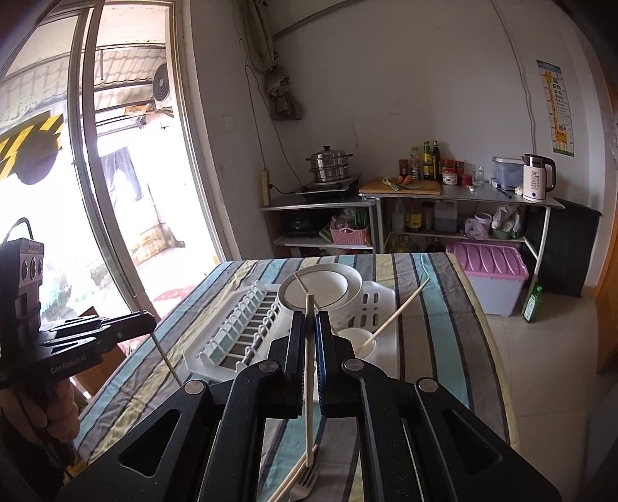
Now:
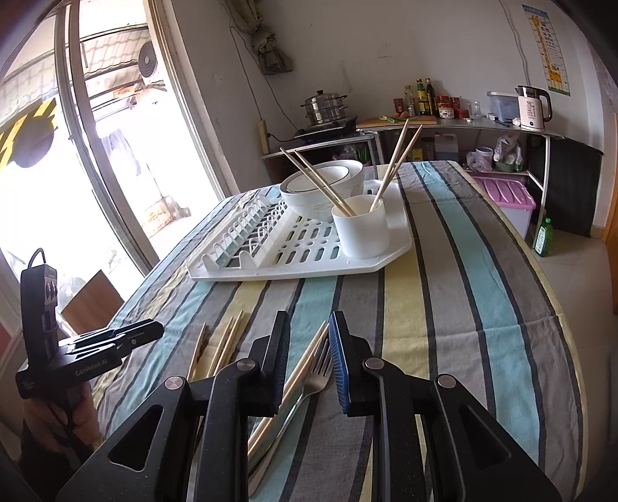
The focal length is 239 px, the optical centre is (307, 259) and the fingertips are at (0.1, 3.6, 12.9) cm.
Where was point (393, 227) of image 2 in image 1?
[381, 352]
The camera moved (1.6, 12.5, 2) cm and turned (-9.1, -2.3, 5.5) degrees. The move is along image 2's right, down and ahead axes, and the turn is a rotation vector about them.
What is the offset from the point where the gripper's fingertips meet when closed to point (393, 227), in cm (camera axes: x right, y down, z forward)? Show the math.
Same point in image 1: (381, 352)
Lens distortion: too large to triangulate
Estimated depth ≈ 32.7 cm
Right of the camera ≈ 12.4 cm
Down from the camera ≈ -4.6 cm
From the fingertips = (right, down, depth) − fingertips = (12.4, -4.6, 32.7) − (0.1, 3.6, 12.9) = (12.3, -8.2, 19.8) cm
If I closed now, would that point be between the fingertips? no
